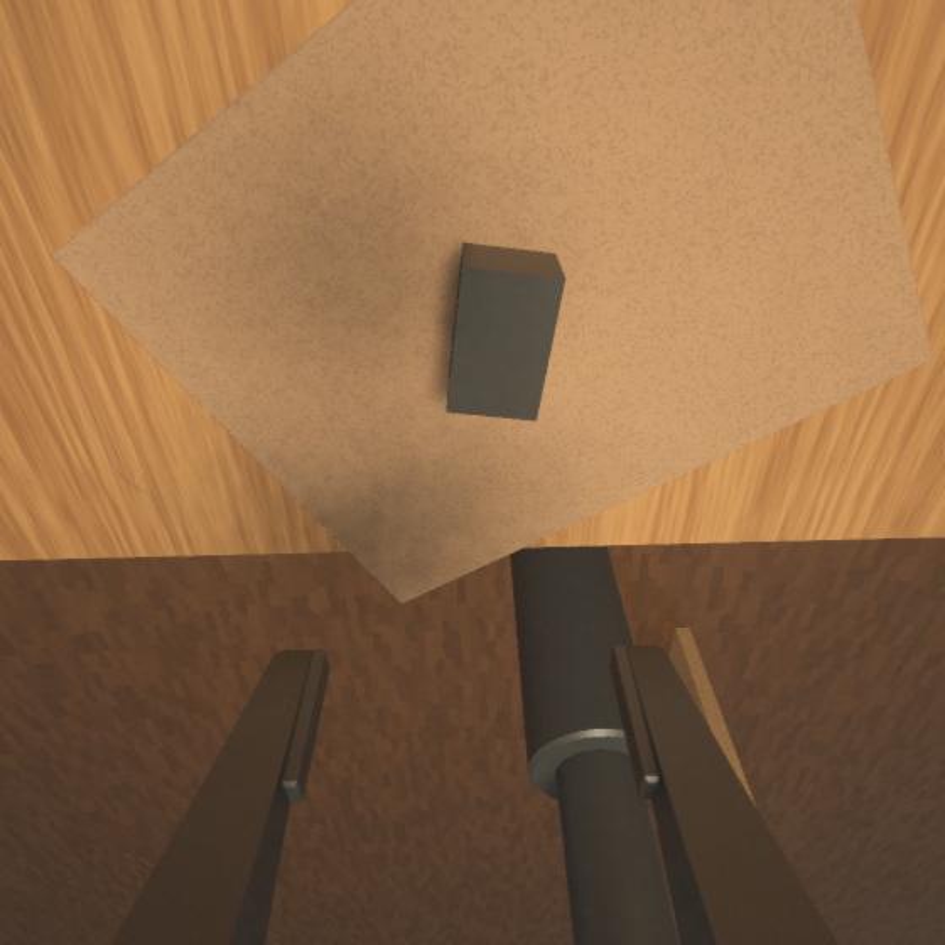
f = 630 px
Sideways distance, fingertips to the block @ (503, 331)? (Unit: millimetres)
Right: 10mm
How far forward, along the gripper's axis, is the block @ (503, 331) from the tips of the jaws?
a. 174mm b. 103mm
b
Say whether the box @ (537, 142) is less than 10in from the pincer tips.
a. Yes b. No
a
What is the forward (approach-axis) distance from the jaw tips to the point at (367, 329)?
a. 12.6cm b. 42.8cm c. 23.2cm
a
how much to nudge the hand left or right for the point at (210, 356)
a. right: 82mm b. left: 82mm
b
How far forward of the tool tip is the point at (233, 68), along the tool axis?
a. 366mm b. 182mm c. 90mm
b
